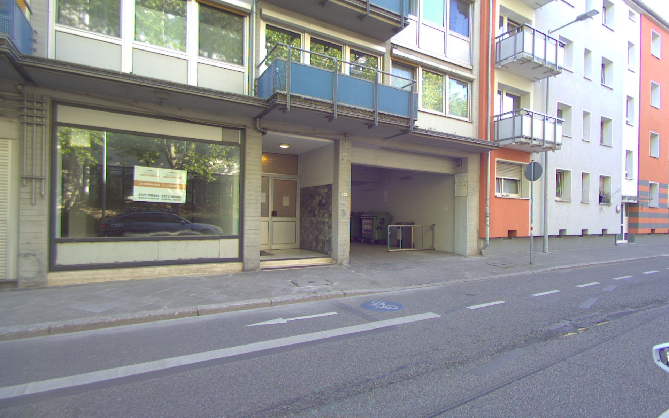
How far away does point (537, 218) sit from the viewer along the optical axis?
1403 cm

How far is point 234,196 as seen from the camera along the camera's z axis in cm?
872

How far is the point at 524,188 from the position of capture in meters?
13.7

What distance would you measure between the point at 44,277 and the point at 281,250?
6018 mm

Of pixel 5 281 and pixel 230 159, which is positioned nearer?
pixel 5 281

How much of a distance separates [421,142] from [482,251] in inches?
183

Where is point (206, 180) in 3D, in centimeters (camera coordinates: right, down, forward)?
(-466, -105, 1220)

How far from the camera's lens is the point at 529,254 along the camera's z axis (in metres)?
12.3

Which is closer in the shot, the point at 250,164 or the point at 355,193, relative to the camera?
the point at 250,164

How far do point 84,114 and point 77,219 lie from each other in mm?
5595

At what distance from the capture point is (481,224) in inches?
483

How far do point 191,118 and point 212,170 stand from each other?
378cm

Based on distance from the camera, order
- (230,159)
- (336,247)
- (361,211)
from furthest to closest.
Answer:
(361,211)
(336,247)
(230,159)

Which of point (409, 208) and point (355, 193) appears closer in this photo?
point (409, 208)

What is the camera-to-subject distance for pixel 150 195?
7246mm

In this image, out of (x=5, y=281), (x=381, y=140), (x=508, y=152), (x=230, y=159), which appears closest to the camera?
(x=5, y=281)

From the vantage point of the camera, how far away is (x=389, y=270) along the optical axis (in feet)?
29.0

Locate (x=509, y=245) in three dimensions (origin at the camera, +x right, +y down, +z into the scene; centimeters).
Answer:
(678, 126, 1347)

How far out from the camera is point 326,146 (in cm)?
994

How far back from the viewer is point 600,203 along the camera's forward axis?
1677 cm

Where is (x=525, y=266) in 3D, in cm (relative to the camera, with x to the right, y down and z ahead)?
(560, 158, 1018)

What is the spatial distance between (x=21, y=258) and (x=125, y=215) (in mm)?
14109

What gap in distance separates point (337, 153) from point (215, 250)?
4016 mm
